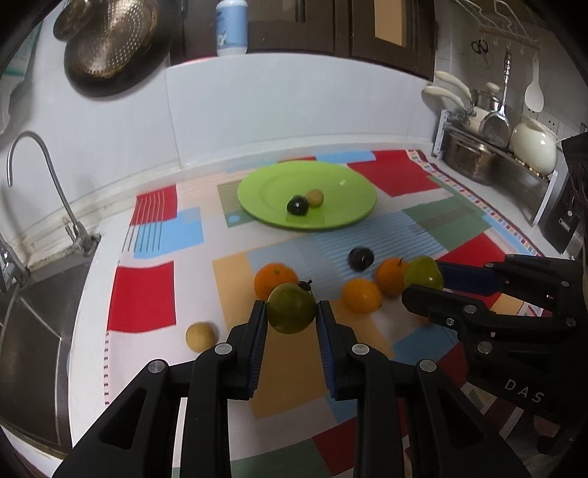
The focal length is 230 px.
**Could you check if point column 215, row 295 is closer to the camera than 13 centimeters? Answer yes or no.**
no

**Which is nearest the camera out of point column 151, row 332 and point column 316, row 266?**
Checking point column 151, row 332 against point column 316, row 266, the one with less depth is point column 151, row 332.

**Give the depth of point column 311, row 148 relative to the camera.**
The distance from the camera to point column 311, row 148 is 44.4 centimeters.

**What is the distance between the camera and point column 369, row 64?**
Point column 369, row 64 lies at roughly 35.5 centimeters from the camera.

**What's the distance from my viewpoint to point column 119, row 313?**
In camera coordinates, point column 119, row 313 has a depth of 18.1 centimeters.

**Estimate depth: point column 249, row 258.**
The camera is separated from point column 249, row 258 by 25.7 centimeters.

